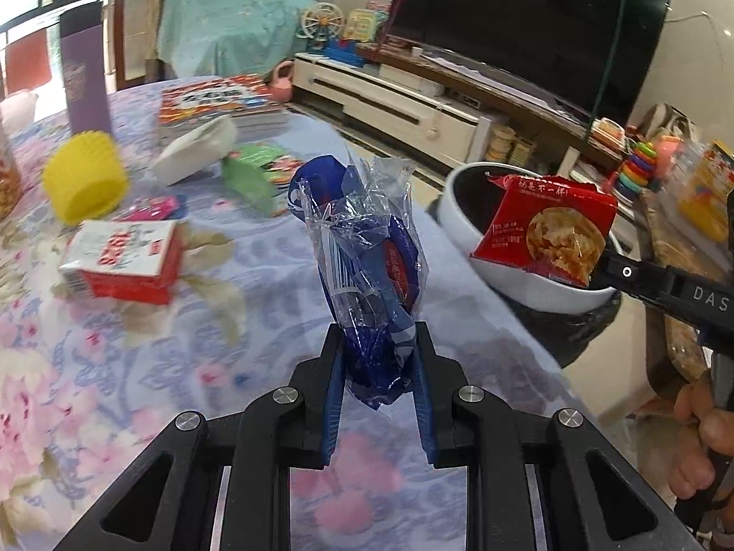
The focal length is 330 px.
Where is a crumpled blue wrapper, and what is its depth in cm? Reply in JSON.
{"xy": [368, 274], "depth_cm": 9.7}
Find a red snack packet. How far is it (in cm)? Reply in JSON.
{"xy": [543, 231], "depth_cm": 15.5}
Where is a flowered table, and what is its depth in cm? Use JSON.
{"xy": [107, 364], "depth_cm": 13.0}
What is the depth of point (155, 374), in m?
0.137
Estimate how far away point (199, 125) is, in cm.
29.3
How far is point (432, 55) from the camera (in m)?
1.228
